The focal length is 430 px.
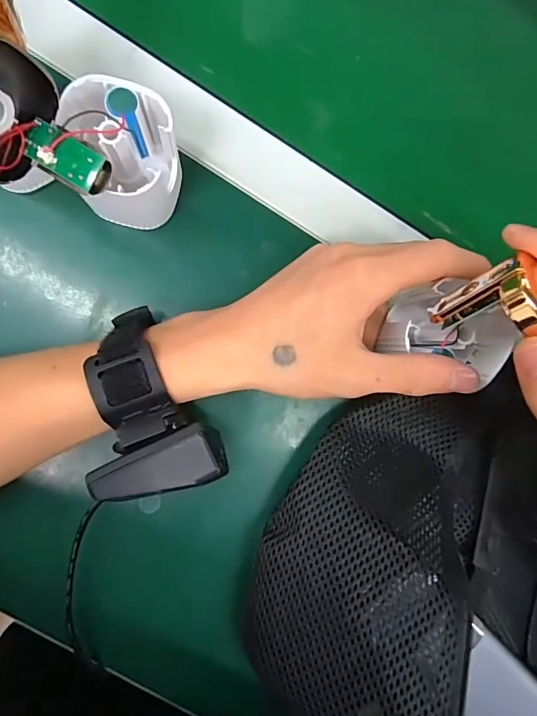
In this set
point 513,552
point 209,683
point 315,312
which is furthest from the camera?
point 513,552

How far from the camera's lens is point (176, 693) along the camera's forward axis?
0.270 metres

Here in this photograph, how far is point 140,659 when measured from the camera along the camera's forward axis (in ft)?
0.895

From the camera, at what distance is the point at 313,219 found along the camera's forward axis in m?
0.280

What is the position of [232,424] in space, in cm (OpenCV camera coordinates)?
(-2.3, 4.1, 27.8)

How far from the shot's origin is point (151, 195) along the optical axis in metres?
0.255

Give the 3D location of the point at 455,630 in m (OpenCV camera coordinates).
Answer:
(0.095, 0.138, 0.229)

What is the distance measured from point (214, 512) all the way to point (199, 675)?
0.096m

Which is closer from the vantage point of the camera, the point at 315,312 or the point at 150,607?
the point at 315,312

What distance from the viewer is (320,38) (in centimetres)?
29.5

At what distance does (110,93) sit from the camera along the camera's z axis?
7.97 inches

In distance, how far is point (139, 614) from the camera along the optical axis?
0.275 m

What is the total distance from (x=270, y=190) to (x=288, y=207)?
1.6 centimetres

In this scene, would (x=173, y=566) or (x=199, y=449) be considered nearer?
(x=199, y=449)

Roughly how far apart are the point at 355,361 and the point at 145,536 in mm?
175

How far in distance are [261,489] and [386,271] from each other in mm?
157

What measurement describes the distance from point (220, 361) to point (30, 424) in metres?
0.105

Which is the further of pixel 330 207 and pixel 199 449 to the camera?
pixel 330 207

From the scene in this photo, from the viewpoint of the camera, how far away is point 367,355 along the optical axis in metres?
0.213

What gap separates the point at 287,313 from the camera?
21.5cm

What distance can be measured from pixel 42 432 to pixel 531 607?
328mm

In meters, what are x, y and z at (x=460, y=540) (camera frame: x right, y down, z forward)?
(0.124, 0.117, 0.288)

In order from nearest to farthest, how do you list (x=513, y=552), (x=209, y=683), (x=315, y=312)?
(x=315, y=312) → (x=209, y=683) → (x=513, y=552)
